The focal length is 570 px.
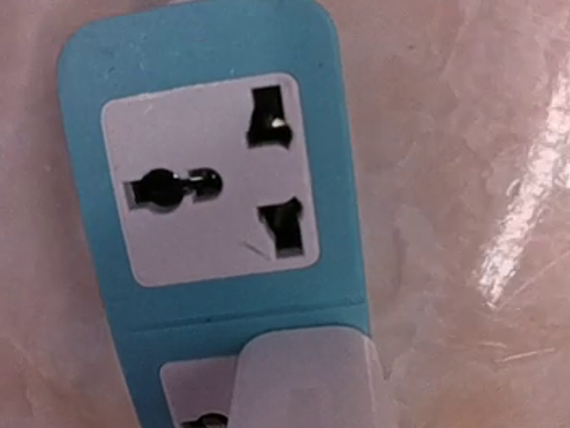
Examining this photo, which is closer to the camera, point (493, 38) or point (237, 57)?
point (237, 57)

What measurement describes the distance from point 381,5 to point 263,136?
0.151 feet

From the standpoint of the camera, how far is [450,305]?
13.5 cm

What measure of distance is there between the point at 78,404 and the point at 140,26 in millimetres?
105

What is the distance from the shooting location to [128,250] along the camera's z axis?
0.328 ft

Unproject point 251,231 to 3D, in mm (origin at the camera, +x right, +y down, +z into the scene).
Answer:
(-6, 3, 98)

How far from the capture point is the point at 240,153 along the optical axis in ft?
0.311

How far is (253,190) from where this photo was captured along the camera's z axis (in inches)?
3.79

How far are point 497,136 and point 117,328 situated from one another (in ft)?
0.300

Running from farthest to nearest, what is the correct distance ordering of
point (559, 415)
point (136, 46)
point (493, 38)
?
1. point (559, 415)
2. point (493, 38)
3. point (136, 46)

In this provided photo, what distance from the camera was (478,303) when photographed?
0.442 feet

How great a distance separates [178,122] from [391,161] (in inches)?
2.06

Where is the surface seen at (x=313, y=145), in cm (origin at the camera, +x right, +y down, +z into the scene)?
(0.5, -1.1, 9.4)

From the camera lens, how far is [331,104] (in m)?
0.092

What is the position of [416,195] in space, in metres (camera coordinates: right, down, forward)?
(0.030, -0.004, 0.128)

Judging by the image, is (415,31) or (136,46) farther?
(415,31)

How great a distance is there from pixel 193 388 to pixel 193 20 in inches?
2.67

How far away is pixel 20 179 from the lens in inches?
5.07

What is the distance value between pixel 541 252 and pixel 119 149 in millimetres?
100

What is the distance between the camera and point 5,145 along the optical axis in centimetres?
12.7

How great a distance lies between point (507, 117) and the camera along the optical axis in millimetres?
122

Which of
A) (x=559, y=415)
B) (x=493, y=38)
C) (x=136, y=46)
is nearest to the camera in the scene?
(x=136, y=46)

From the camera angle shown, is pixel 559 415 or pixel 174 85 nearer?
pixel 174 85
